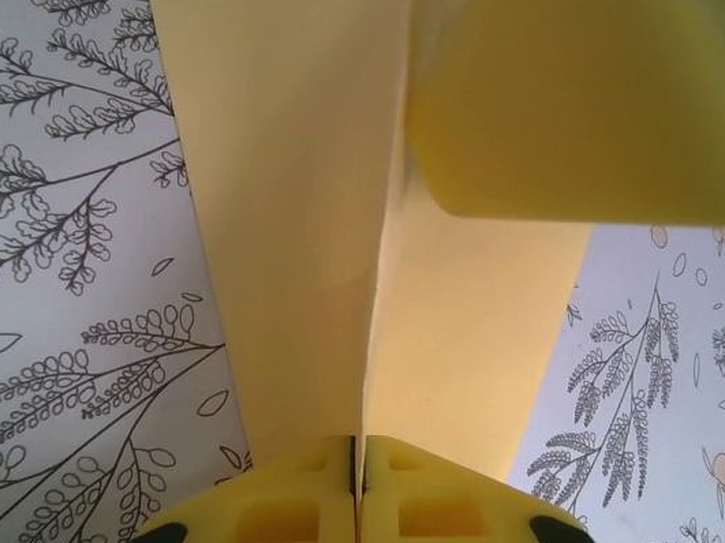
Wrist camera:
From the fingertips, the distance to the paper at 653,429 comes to 10 centimeters.
